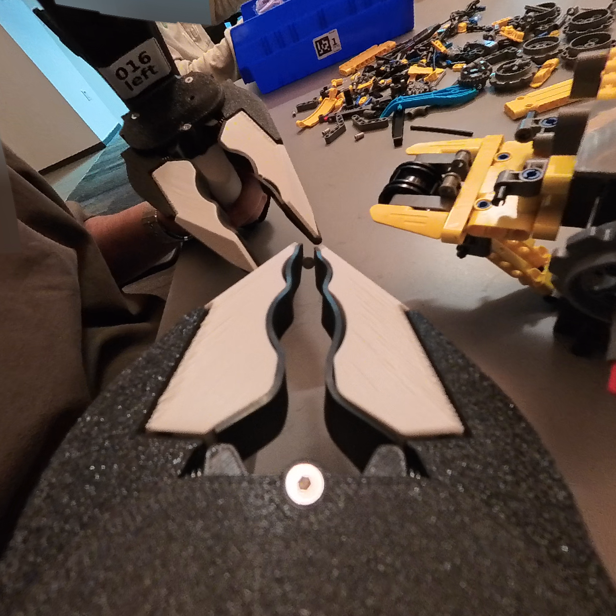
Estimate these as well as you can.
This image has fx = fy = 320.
(1) how far away is the vehicle seen at <552, 193> from the camera in this shot
(in cm)
Solution: 11.3
(2) Which one is deeper in the image, the spot at pixel <559, 334> or the spot at pixel <607, 159>?
Solution: spot at pixel <559, 334>
(3) If I drew a straight line from the vehicle seen at <552, 193> to the spot at pixel <376, 352>, how long would it be (cm)?
Solution: 9.4
(4) From this vantage point, how far off is the spot at pixel <56, 142> (cm)?
Solution: 340.2
(5) Is the spot at pixel <52, 242> more in the foreground than the spot at pixel <73, 208>?
Solution: yes
(6) What's the distance to the spot at pixel <376, 352> from the camera position (cm)?
Solution: 8.2
(7) Measure the straight-line distance from the spot at pixel <82, 86> to the spot at pixel <559, 334>. (in cm)
Solution: 491.2
(8) Estimate the distance between the camera and the spot at pixel <82, 86>. (in cm)
Solution: 343.9
